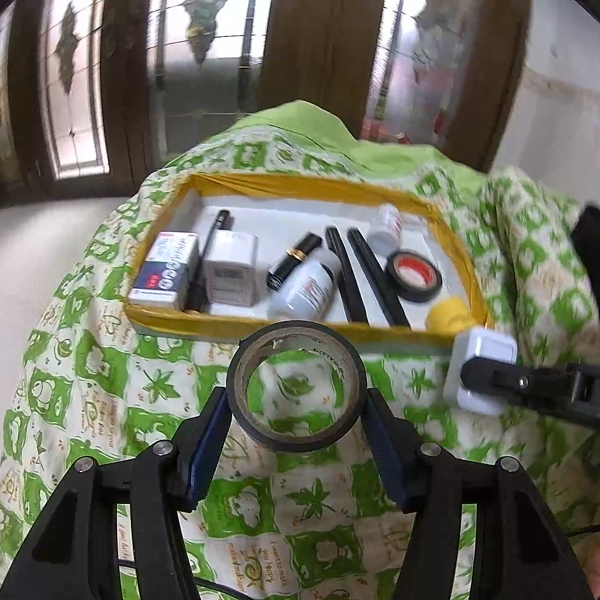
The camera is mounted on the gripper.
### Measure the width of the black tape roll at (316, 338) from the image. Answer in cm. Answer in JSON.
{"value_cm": 5.8}

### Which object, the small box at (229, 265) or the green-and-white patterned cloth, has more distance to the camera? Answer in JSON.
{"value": "small box"}

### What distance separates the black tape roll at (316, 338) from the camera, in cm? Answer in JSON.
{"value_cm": 12.4}

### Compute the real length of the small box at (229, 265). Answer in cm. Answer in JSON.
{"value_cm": 5.6}

